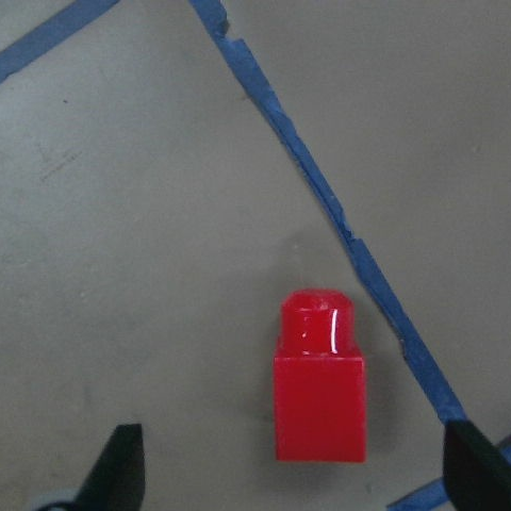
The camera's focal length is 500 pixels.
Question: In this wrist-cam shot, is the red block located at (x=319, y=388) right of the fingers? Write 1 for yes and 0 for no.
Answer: 1

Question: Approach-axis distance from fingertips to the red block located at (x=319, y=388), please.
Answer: 0.9 centimeters.

